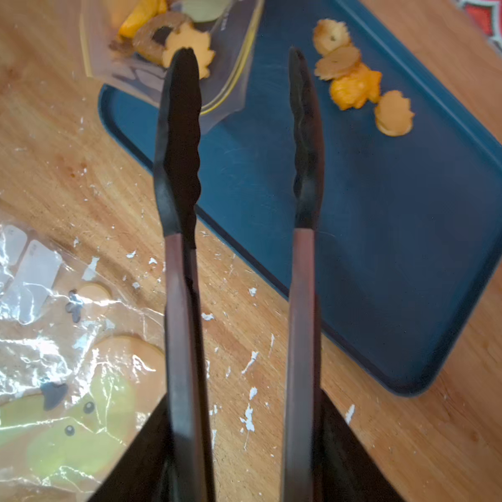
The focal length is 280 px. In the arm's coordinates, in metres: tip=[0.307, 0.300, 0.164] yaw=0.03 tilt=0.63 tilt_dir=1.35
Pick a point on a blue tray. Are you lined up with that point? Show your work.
Blue tray: at (428, 194)
Spot straight below the gripper: (215, 334)
Offset right in the image ≈ 0.217 m
Offset up in the image ≈ 0.130 m
Image right, in the arm's axes = (cos(yaw), sin(yaw)) = (cos(0.03), sin(0.03)) = (1.000, 0.030)
Image up, in the arm's axes = (-sin(yaw), cos(yaw)) = (-0.030, 1.000)
Move = offset right · image right + offset up · image up = 0.217 · (1.000, 0.030) + 0.130 · (-0.030, 1.000) = (0.213, 0.137) m
Target = tip + move = (0.307, 0.300) + (0.213, 0.137) = (0.520, 0.437) m
Distance to move = √(0.213² + 0.137²) = 0.253 m
Lined up (within 0.02 m)? 0.253 ≥ 0.02, so no
